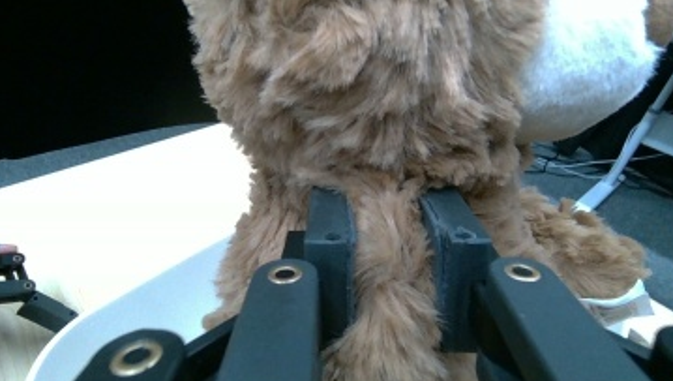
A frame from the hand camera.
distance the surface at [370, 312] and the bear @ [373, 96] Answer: 41 millimeters
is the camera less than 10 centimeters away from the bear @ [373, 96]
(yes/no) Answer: yes
